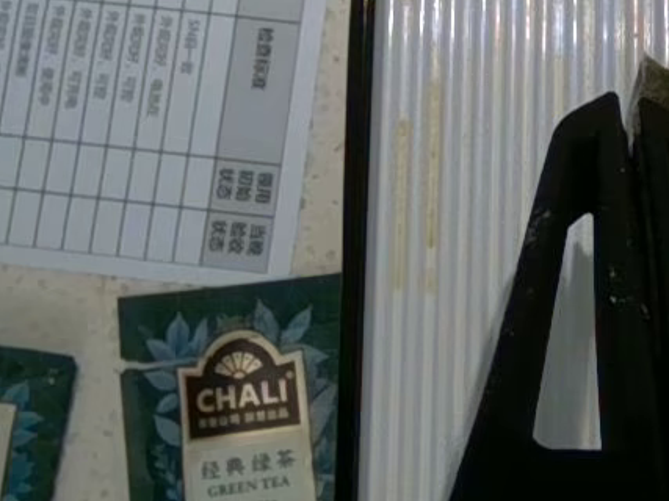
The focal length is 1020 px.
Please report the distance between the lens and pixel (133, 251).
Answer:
roughly 339 millimeters
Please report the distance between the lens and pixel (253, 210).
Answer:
roughly 333 millimeters
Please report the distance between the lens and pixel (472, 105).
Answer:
roughly 168 millimeters
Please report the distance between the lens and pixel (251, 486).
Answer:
roughly 319 millimeters
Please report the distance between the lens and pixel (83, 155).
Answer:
roughly 344 millimeters
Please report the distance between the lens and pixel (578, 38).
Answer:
roughly 166 millimeters
